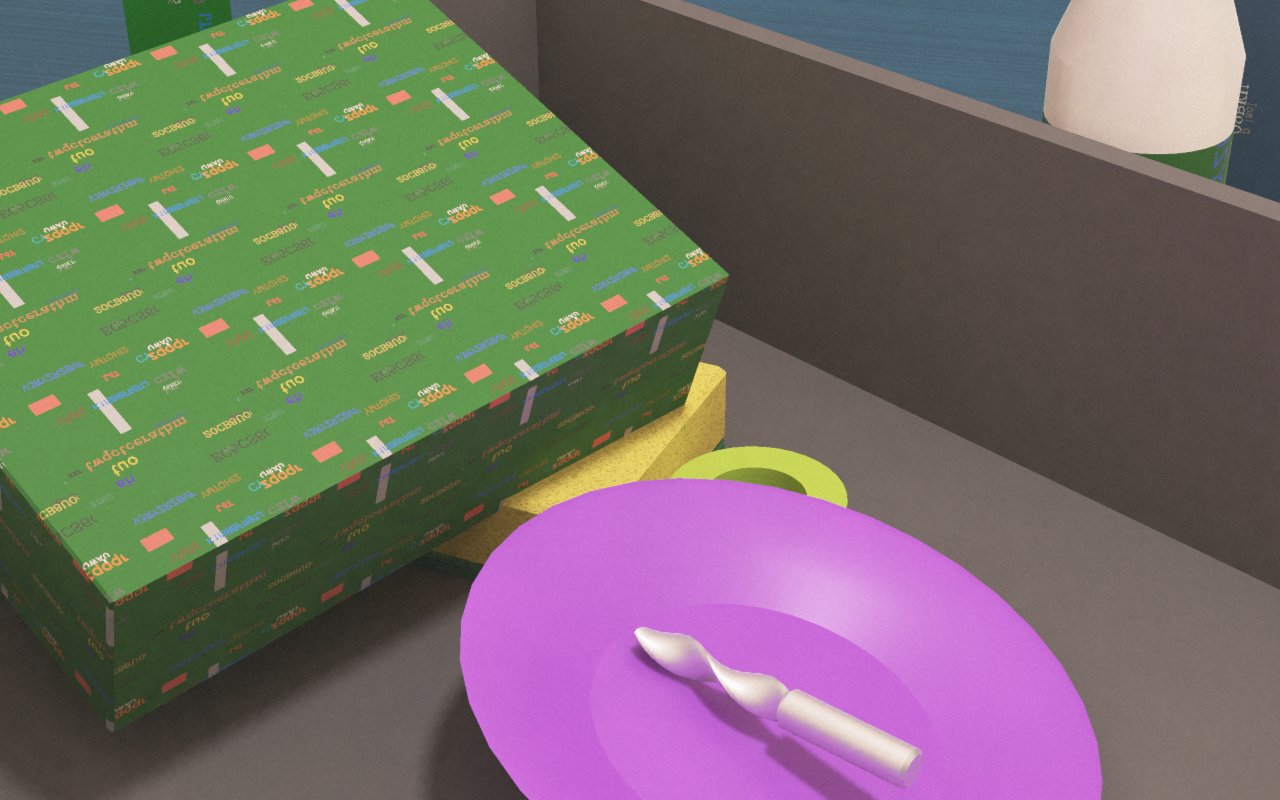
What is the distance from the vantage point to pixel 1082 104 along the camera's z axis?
0.59 metres

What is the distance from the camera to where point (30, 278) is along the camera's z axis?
512 mm

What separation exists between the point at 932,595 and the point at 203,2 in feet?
1.10

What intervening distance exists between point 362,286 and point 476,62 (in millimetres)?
109

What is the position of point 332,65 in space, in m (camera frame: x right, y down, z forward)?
(-0.096, -0.104, 0.594)

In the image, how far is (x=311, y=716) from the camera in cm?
53.5

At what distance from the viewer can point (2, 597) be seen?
22.97 inches

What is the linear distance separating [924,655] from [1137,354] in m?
0.12

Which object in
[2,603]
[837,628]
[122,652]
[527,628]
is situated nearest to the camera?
[122,652]

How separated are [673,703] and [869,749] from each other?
0.06 metres

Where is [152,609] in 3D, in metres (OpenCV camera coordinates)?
(-0.119, 0.051, 0.467)

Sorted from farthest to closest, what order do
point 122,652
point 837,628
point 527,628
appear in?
point 837,628
point 527,628
point 122,652

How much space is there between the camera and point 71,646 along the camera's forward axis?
0.49m

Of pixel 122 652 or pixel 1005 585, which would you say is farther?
pixel 1005 585

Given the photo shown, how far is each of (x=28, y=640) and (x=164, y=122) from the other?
15.9 cm

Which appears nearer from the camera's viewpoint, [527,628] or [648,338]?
[527,628]

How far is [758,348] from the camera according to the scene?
28.09 inches

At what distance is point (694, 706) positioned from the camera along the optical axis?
506 millimetres

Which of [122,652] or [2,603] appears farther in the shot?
[2,603]

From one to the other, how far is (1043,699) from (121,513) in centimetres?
24.9

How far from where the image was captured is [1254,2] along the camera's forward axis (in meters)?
0.66

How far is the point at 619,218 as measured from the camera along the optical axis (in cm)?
57.6

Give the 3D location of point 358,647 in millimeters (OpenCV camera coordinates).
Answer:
(-83, 73, 561)
